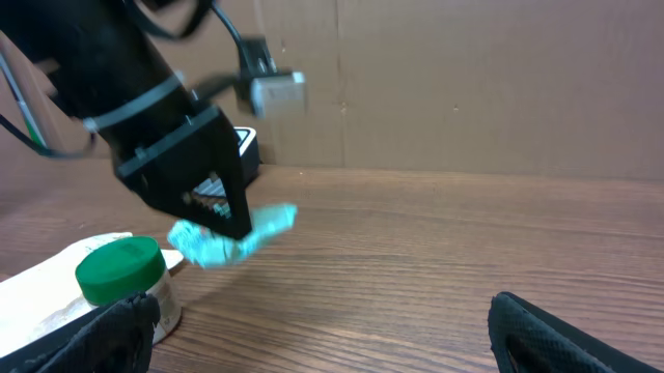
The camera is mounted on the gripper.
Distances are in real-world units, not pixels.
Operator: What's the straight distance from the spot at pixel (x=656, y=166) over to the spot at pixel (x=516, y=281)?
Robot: Around 37.5 centimeters.
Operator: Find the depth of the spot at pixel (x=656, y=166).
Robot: It's about 51.7 centimeters away.
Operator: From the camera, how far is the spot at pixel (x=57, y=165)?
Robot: Looks like 79.2 centimeters.
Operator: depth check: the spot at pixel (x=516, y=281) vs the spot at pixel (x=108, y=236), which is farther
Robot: The spot at pixel (x=108, y=236) is the farther one.
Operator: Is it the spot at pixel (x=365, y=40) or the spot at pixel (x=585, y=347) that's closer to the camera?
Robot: The spot at pixel (x=585, y=347) is nearer the lens.
